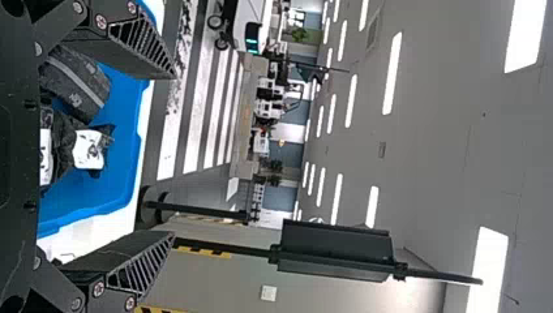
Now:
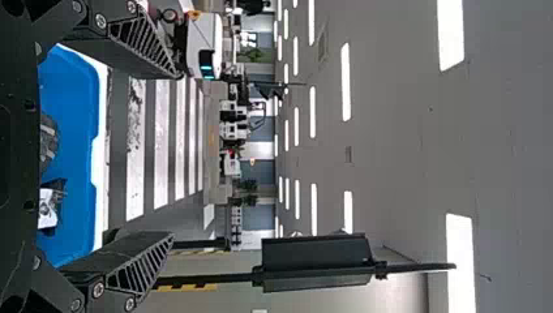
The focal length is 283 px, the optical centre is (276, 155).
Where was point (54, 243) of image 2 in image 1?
[98, 186]
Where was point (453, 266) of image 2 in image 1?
[479, 282]
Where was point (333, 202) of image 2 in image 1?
[358, 196]
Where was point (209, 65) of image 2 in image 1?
[254, 39]
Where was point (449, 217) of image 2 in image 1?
[482, 231]
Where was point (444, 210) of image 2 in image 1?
[478, 223]
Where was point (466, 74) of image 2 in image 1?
[535, 81]
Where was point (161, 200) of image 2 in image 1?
[190, 166]
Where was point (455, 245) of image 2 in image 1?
[484, 262]
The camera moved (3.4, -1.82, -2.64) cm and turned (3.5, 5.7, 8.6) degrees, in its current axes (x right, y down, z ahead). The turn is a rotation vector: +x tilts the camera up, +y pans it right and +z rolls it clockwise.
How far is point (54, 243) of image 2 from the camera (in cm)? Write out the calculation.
Same point in image 1: (98, 186)
Lens distortion: small
Corrected for the turn = (98, 186) rotated by (-3.5, -5.7, -8.6) degrees = (62, 237)
Shift in x = 62 − 54 = 8 px, too small to triangulate
Depth by eye ≈ 43.6 cm
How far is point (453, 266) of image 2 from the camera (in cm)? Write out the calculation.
Same point in image 1: (479, 282)
Lens distortion: small
Corrected for the turn = (479, 282) rotated by (-3.5, -5.7, -8.6) degrees = (460, 265)
Shift in x = 460 − 453 = 7 px, too small to triangulate
Depth by eye ≈ 184.8 cm
